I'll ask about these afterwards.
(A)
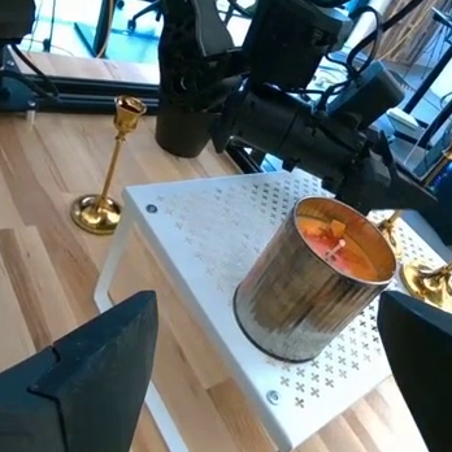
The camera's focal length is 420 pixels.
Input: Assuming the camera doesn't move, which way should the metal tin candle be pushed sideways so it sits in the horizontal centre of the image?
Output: left
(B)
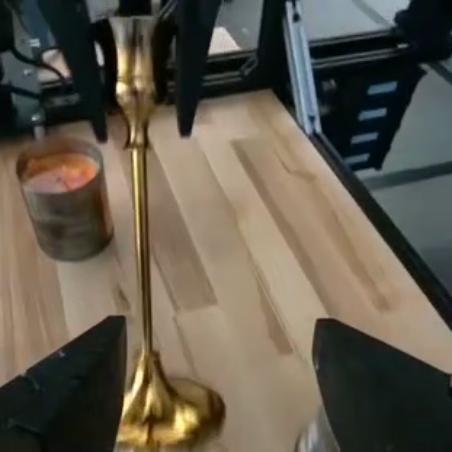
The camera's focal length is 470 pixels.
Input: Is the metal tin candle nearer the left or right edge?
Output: left
